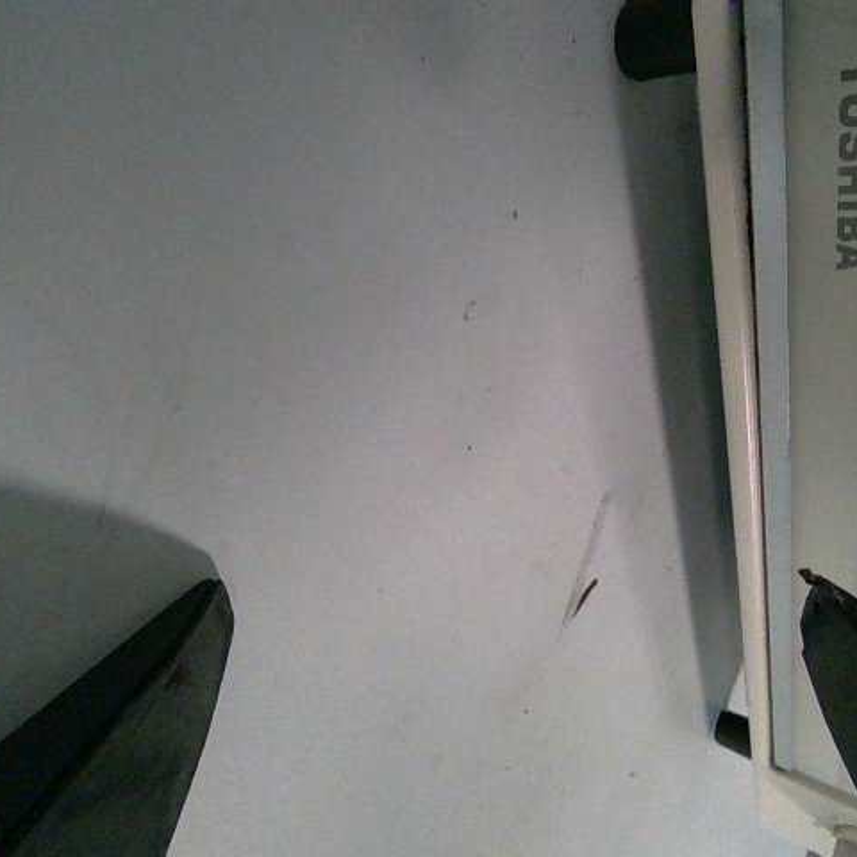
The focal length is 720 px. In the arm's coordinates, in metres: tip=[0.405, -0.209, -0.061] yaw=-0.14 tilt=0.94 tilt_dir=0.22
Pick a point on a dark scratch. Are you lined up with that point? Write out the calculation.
Dark scratch: pixel (586, 591)
Going straight down, the gripper lands at: (363, 543)
Error right in the picture: about 0.085 m
Error up in the picture: about -0.038 m
Picture right, in the arm's axes = (cos(yaw), sin(yaw)) = (cos(-0.14), sin(-0.14)) = (0.990, -0.140)
Picture up, in the arm's axes = (-sin(yaw), cos(yaw)) = (0.140, 0.990)
Move = error right * picture right + error up * picture up = 0.085 * (0.990, -0.140) + (-0.038) * (0.140, 0.990) = (0.079, -0.050) m
New position = tip + move = (0.405, -0.209) + (0.079, -0.050) = (0.484, -0.259) m
Length of the move = sqrt(0.079^2 + (-0.050)^2) = 0.093 m
Lined up (within 0.02 m)? 0.093 >= 0.02, so no
